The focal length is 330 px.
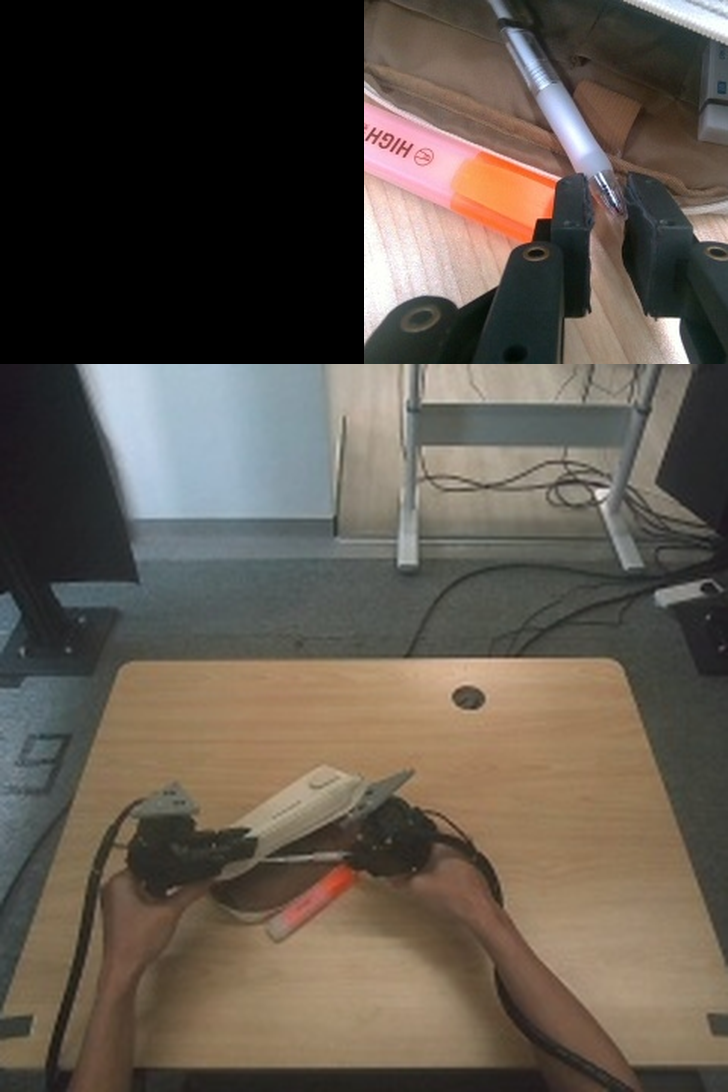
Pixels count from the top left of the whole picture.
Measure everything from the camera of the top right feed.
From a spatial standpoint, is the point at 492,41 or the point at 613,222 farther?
the point at 492,41

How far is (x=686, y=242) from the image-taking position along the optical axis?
67 millimetres

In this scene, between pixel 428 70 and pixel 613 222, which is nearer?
pixel 613 222

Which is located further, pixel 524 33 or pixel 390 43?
pixel 390 43

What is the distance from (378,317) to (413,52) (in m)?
0.109

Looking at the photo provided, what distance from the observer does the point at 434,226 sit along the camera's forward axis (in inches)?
5.14

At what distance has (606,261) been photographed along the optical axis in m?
0.117

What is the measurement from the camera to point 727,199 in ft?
0.344

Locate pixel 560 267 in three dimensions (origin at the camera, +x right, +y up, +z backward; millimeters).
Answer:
(3, -16, -62)

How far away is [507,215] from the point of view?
0.377 ft

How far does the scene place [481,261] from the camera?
0.123m

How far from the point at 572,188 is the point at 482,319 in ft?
0.127

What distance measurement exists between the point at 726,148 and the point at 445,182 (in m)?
0.102

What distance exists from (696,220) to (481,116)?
0.092 m

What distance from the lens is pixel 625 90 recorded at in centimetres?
12.6

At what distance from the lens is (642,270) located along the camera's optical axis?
7.6 centimetres

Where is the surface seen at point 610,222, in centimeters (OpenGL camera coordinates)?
(2.4, -1.5, -11.8)

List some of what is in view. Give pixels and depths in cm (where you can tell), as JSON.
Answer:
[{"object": "clear-and-white pen", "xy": [560, 114]}, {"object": "orange-pink highlighter", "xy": [410, 157], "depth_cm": 12.7}]
